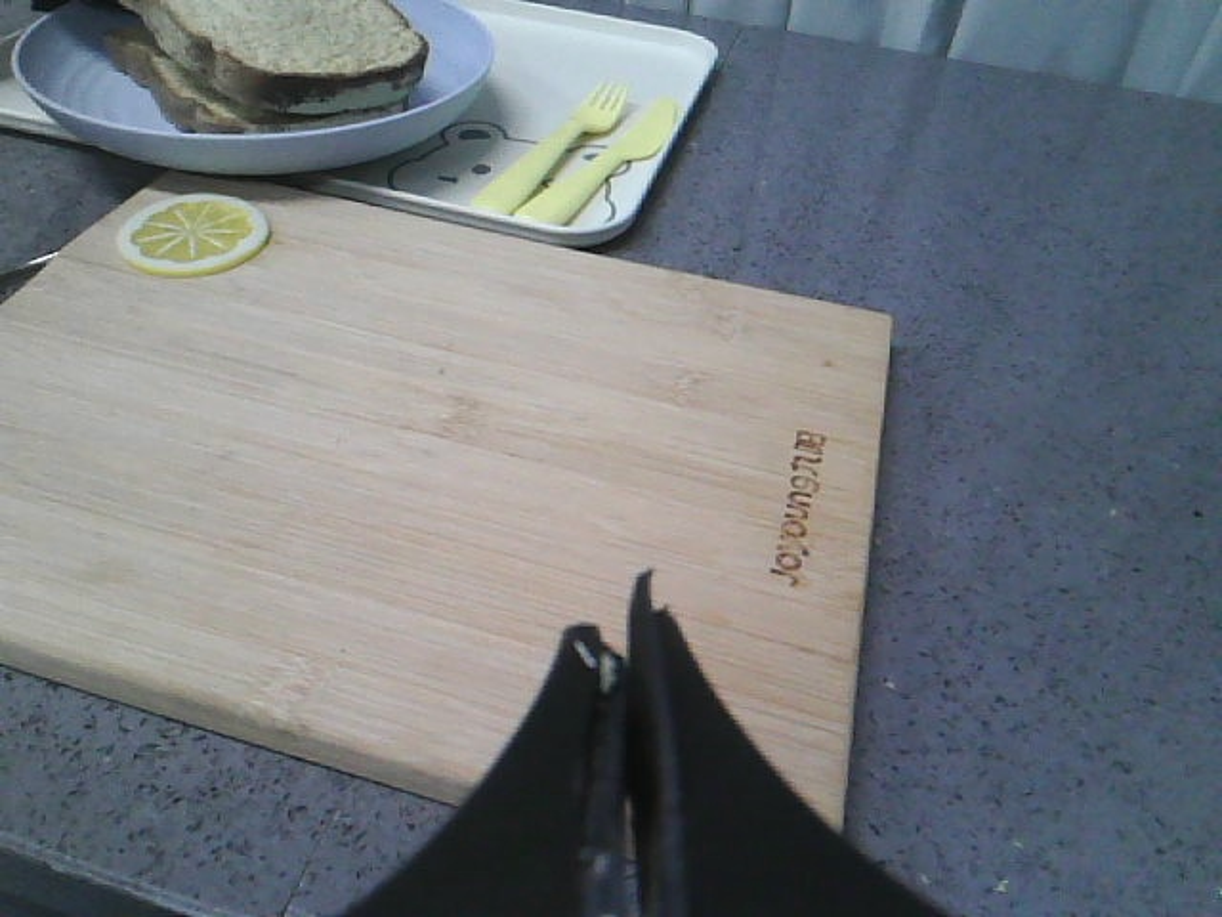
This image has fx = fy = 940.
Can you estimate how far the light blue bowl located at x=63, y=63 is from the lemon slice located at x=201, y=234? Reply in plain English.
I'd say 0.160 metres.
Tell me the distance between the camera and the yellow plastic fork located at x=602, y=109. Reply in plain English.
Approximately 0.532 metres.
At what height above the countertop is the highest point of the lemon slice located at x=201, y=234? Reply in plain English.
It reaches 0.021 metres.
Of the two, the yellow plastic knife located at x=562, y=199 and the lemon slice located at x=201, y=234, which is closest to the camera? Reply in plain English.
The nearer one is the lemon slice.
